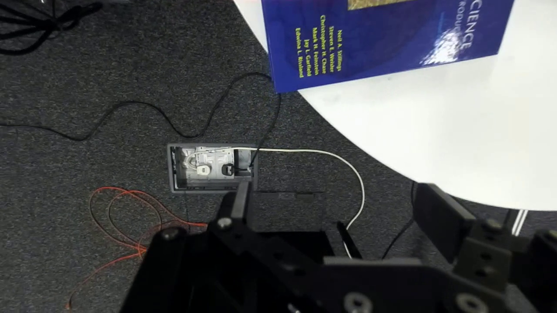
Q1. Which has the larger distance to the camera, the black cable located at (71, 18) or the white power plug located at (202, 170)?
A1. The white power plug

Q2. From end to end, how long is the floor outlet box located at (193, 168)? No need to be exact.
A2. 13 inches

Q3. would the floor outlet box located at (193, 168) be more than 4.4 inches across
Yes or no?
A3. Yes

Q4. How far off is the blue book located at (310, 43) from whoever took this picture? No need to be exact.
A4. 12 inches

